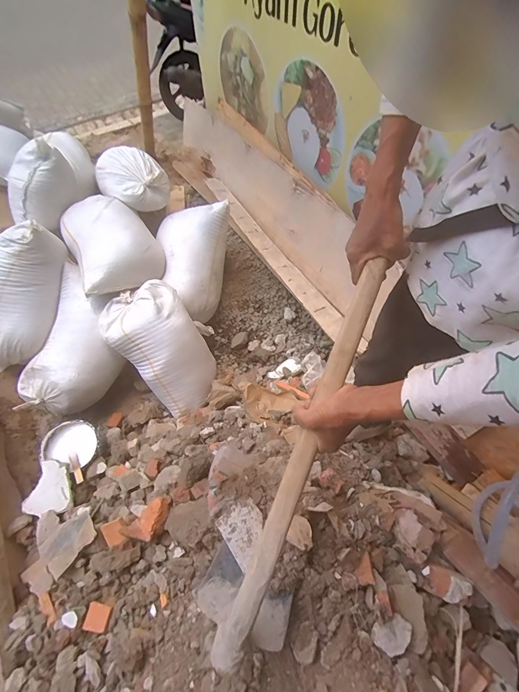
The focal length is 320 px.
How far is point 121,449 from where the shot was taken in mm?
1124

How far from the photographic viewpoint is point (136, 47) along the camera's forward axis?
130.2cm

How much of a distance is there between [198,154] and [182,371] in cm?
154.2

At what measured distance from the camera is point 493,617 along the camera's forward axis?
0.73m

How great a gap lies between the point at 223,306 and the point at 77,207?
69.2 cm

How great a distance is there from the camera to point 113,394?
130.3 cm

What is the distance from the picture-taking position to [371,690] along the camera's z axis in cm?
53.5

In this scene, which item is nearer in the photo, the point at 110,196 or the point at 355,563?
the point at 355,563

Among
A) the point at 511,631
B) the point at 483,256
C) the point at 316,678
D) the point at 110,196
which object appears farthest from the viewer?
the point at 110,196

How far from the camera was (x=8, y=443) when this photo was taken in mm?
1188

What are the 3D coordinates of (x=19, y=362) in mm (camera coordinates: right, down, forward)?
(-894, 61, 1187)

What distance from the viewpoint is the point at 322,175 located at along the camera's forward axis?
1.36 m

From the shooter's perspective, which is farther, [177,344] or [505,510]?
[177,344]

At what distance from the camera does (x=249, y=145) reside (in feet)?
5.19

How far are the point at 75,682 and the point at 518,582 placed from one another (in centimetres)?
93.2

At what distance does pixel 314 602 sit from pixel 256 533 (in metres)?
0.16

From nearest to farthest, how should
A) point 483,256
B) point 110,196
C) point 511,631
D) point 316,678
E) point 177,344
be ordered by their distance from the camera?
point 483,256 → point 316,678 → point 511,631 → point 177,344 → point 110,196

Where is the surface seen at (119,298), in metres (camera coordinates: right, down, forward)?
(-0.514, -0.175, 1.171)

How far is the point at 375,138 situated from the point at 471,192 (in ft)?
2.95

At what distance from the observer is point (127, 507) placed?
91.4 cm

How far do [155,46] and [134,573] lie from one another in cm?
288.3

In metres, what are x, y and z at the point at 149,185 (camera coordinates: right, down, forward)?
(-0.447, -0.653, 1.295)
